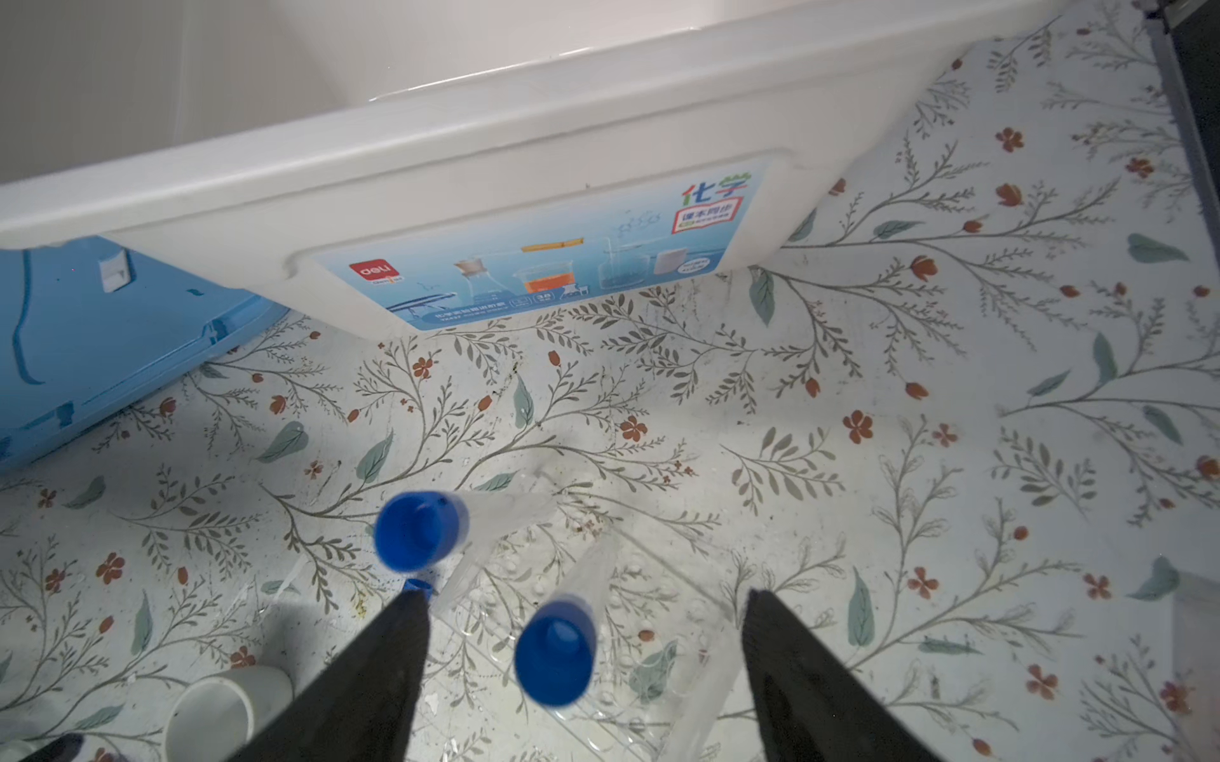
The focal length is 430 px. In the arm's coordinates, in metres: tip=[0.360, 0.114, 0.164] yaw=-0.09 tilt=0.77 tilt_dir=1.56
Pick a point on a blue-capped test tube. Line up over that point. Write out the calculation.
Blue-capped test tube: pixel (555, 649)
Spot straight below the gripper: (582, 615)
Offset right in the picture ≈ -0.005 m
Offset up in the picture ≈ -0.003 m
Picture right, in the arm's axes = (cos(yaw), sin(yaw)) = (cos(-0.09), sin(-0.09)) = (0.996, -0.090)
Picture up, in the arm's axes = (-sin(yaw), cos(yaw)) = (0.090, 0.996)
Move = offset right × picture right + offset up × picture up = -0.005 × (0.996, -0.090) + (-0.003) × (0.090, 0.996) = (-0.005, -0.003) m
Goal = tip + move = (0.360, 0.114) + (-0.005, -0.003) = (0.355, 0.111) m
Distance to move = √((-0.005)² + (-0.003)²) = 0.006 m
Lined up to begin with (within 0.02 m)? 0.006 < 0.02, so yes
